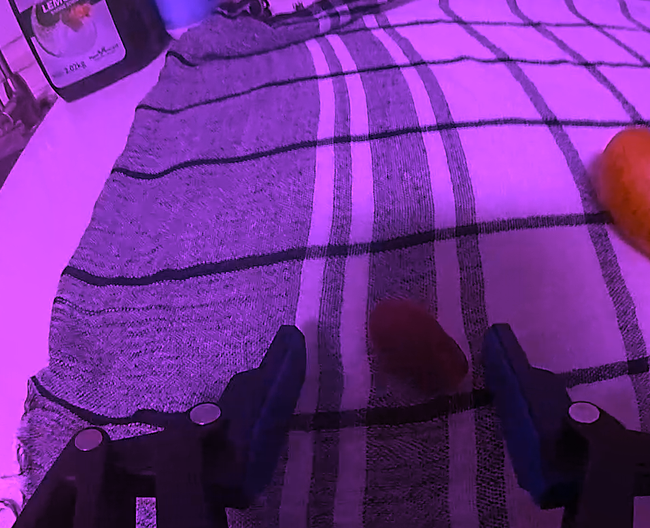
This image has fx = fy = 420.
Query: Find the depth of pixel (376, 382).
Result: 126 mm.
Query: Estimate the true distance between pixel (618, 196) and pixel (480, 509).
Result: 114 mm.
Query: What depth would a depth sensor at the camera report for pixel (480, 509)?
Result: 97 mm.
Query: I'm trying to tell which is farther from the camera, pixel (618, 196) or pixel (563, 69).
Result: Pixel (563, 69).
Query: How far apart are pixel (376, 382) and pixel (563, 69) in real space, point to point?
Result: 210 mm.
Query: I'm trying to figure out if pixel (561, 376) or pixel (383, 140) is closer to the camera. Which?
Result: Pixel (561, 376).
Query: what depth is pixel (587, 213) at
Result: 142 mm.
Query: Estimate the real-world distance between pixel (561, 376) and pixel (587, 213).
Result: 71 mm.
